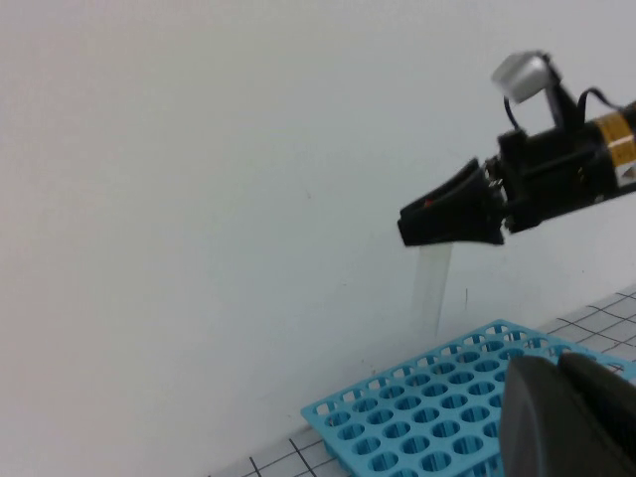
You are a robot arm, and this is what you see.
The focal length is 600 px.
I want the one farther from the camera, the spot at (x=315, y=207) or the spot at (x=508, y=220).
Answer: spot at (x=315, y=207)
Let me know the depth of the spot at (x=195, y=426). I need it in centimeters. Number only.
Answer: 65.4
Give the depth of the spot at (x=430, y=309) relative to the camera. I need it in centimeters. Number only.
Answer: 75.2
What's the depth of the spot at (x=231, y=251) in this frame? I need it in centimeters. Number only.
Answer: 63.7
Distance of the spot at (x=238, y=362) from the lens? I need it in centimeters. Number only.
Answer: 66.2
